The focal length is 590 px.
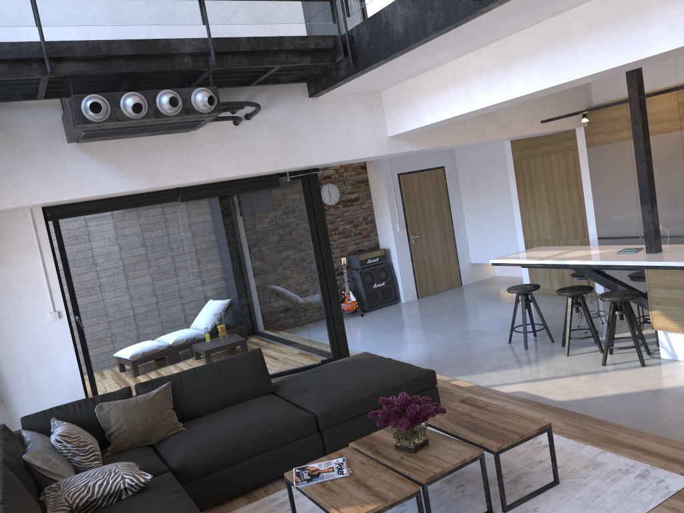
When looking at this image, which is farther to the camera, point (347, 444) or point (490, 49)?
point (490, 49)

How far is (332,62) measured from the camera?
4.82 meters

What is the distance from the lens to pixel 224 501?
3653 mm

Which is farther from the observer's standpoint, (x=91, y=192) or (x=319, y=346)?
(x=319, y=346)

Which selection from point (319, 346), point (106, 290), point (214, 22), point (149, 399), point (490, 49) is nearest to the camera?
point (149, 399)

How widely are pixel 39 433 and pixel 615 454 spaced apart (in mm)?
3399

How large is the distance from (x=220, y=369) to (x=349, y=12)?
9.56ft

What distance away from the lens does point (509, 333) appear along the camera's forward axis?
6.55 m

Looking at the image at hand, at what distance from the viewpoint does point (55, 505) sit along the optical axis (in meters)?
2.96

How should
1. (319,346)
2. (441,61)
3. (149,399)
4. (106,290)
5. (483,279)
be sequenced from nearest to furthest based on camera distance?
(149,399) < (441,61) < (106,290) < (319,346) < (483,279)

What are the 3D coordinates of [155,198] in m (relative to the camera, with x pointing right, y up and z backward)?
(-1.65, 0.60, -5.26)

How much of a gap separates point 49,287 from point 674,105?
649cm

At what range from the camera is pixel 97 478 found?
307 centimetres

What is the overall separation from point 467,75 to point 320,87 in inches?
50.7

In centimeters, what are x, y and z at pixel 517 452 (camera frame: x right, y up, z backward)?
(107, -114, -362)

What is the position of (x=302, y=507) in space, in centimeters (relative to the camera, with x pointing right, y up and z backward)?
(-22, -139, -341)

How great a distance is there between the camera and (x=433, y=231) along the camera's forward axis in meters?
10.1

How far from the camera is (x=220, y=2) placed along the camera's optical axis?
428cm

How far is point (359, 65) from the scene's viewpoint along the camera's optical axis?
184 inches

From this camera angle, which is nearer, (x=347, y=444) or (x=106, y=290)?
(x=347, y=444)

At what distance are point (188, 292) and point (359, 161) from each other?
2219 mm

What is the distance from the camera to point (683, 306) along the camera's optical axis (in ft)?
16.3

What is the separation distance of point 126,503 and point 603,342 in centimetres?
487
